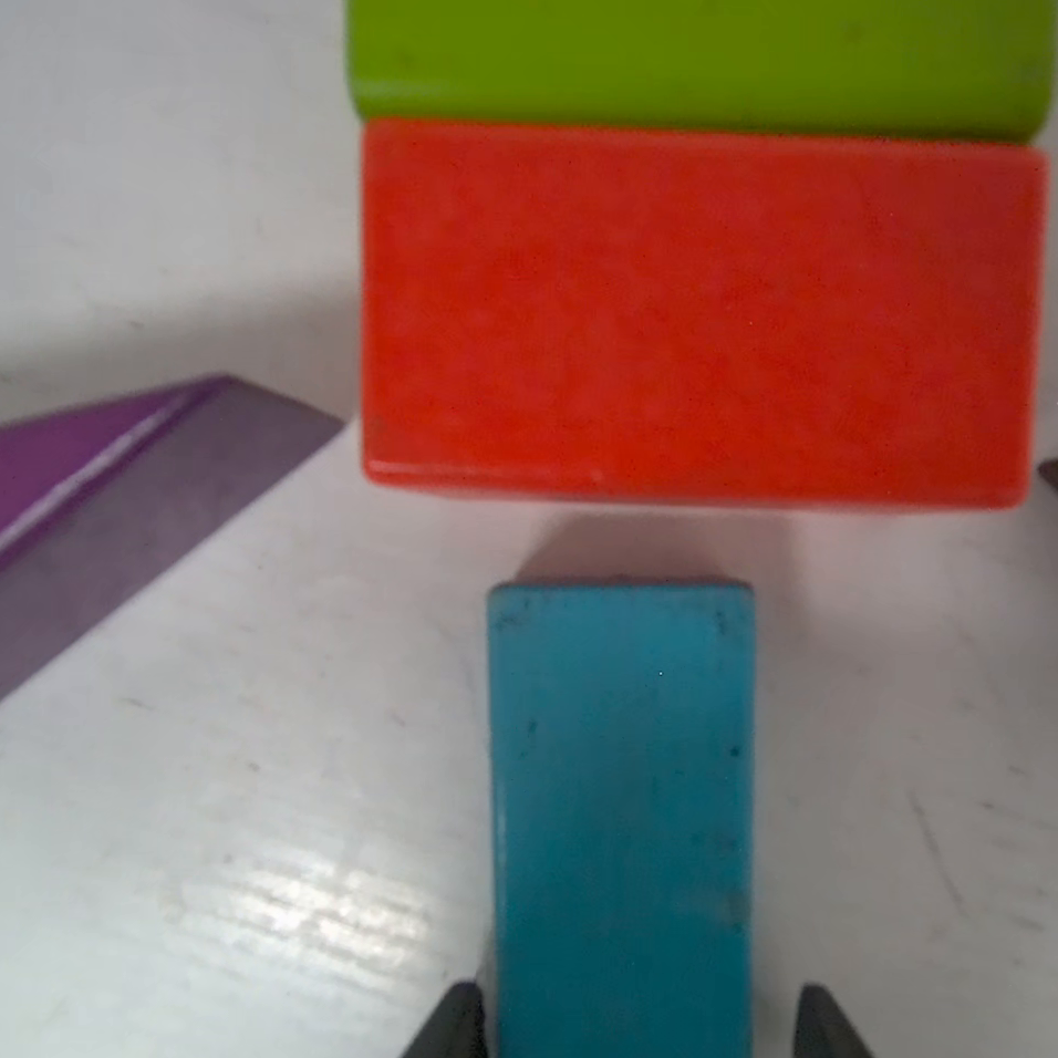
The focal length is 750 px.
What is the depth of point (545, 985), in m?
0.09
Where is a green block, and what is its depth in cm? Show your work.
Position in the image: (828, 40)
Edges: (350, 43), (1055, 43)
Size in pixels = 1055 - 350 = 705 px
Physical size ~ 6.0 cm
Distance = focal length * physical size / size in pixels = 750 * 6.0 / 705 = 6.4 cm
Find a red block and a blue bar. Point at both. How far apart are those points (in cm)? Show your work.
Red block: pixel (672, 317), depth ~ 6.6 cm
Blue bar: pixel (621, 667), depth ~ 8.2 cm
Gap in the image plane ~ 3.1 cm
Depth gap = 8.2 - 6.6 = 1.6 cm
Total distance = sqrt(gap in the image plane**2 + depth gap**2) = sqrt(3.1**2 + 1.6**2) = 3.5 cm
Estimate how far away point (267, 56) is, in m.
0.09
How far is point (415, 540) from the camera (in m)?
0.10
